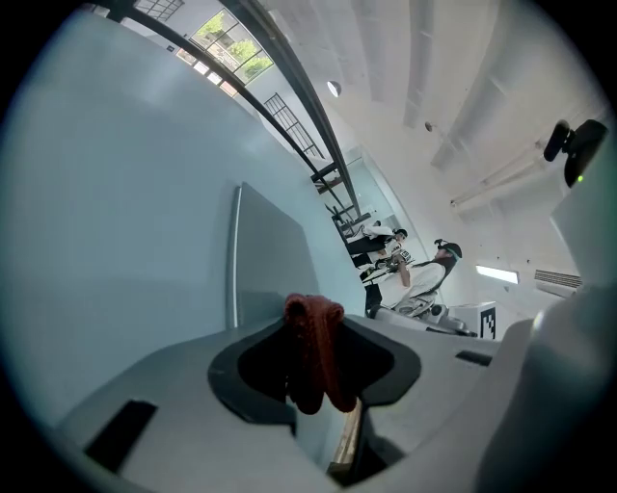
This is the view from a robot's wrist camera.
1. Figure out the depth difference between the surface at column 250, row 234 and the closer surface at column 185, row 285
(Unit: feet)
0.2
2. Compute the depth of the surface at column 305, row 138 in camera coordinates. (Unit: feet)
14.8
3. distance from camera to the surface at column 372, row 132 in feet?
11.6
